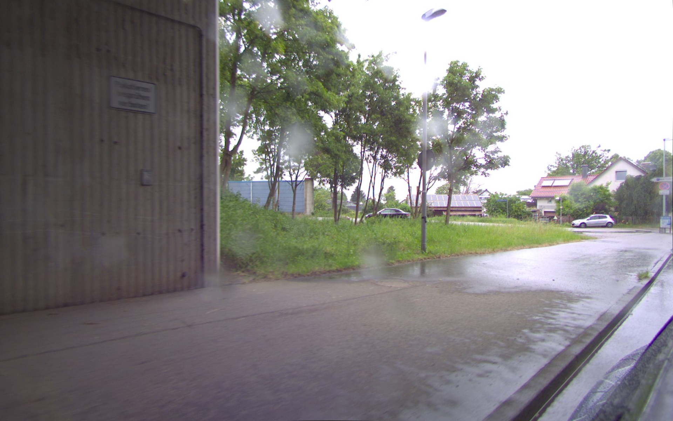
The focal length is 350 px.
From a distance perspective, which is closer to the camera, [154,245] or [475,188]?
[154,245]

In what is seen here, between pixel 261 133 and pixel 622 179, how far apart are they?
4599 cm

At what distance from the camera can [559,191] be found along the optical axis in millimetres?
50321

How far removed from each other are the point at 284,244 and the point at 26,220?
4.68 metres

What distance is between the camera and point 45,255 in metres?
4.36

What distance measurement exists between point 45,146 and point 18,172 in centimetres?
41

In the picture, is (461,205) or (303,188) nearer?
(303,188)

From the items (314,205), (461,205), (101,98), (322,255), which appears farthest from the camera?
(314,205)

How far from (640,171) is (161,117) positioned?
56216mm

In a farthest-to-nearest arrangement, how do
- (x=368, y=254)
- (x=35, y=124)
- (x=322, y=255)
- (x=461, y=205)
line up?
(x=461, y=205) > (x=368, y=254) > (x=322, y=255) > (x=35, y=124)

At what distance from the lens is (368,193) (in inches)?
775

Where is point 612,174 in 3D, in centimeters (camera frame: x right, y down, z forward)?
(3670, -407, 4556)

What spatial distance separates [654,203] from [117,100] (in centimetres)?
5320

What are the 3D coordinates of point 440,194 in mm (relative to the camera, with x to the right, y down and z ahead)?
(16063, -1717, 51543)

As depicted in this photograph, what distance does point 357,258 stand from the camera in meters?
7.96

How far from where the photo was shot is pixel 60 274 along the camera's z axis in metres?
4.42

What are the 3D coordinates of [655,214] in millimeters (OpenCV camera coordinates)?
(38230, 900, 41077)

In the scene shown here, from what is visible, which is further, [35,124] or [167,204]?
[167,204]

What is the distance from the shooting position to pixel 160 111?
5.00 metres

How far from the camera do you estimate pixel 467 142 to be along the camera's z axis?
59.7 feet

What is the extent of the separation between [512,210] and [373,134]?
34777mm

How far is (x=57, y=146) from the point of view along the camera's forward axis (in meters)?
4.41

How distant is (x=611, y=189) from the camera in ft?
144
